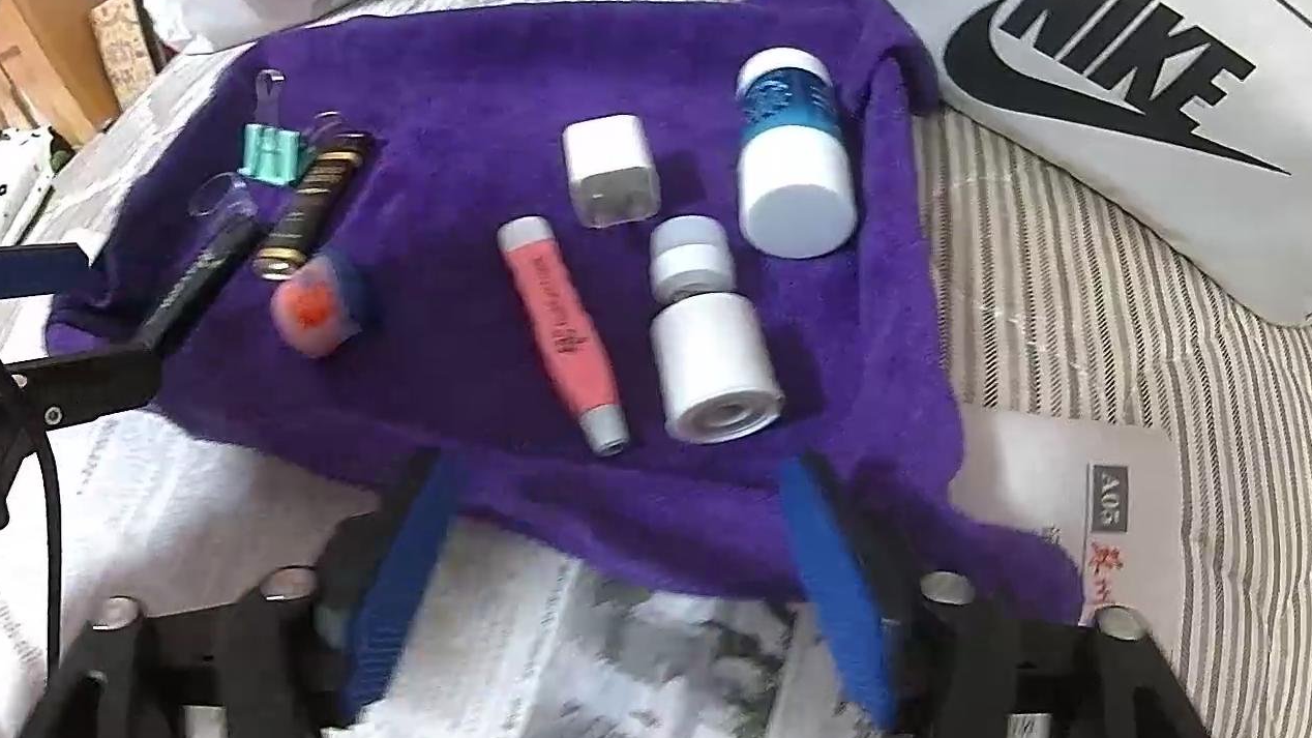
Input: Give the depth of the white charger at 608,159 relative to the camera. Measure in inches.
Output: approximately 8.2 in
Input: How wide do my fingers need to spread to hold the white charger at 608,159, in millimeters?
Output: approximately 28 mm
